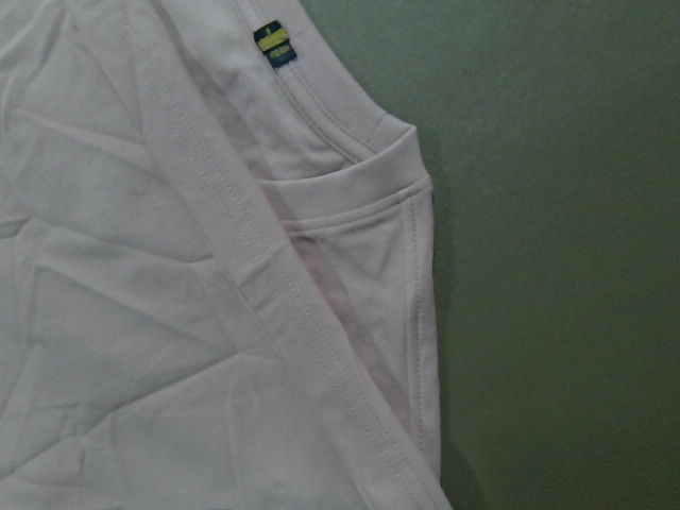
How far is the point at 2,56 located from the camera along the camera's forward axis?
0.207m

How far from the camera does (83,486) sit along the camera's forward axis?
0.208 metres

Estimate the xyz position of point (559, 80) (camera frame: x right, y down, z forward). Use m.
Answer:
(0.082, -0.065, 0.184)

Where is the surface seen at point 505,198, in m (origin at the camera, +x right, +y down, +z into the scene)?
(0.063, -0.021, 0.187)

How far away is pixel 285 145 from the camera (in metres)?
0.195

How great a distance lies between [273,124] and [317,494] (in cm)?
14.9

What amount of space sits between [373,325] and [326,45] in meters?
0.112

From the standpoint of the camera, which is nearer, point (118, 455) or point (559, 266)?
point (559, 266)

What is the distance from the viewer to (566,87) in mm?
184

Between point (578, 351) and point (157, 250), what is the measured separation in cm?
17.0

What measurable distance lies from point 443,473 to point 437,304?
6.7cm

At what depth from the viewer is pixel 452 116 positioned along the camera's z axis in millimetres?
189

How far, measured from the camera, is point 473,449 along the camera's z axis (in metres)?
0.191

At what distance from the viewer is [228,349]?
0.199 meters

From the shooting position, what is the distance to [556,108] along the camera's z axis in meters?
0.185

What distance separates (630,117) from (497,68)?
52 mm

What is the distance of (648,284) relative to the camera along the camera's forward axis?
0.598ft

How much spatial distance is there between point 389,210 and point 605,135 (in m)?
0.085

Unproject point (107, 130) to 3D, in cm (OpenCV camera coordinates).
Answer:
(-9.6, -5.1, 20.2)

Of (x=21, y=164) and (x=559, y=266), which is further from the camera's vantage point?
(x=21, y=164)
